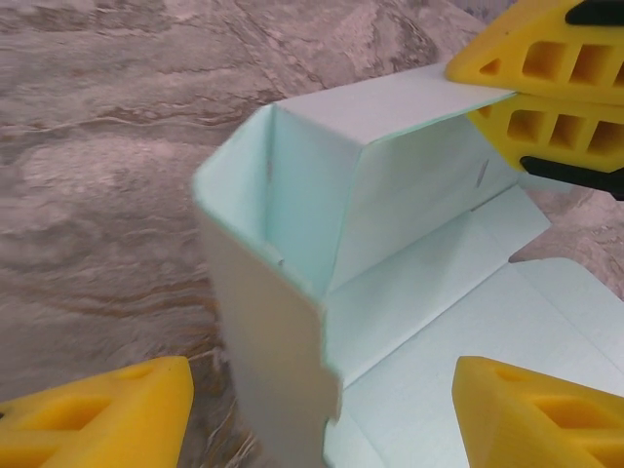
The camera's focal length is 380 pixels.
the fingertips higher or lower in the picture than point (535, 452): Higher.
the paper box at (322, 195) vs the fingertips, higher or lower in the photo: Higher.
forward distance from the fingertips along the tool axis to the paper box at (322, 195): 2.7cm.
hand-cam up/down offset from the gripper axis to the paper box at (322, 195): 3.7cm up.
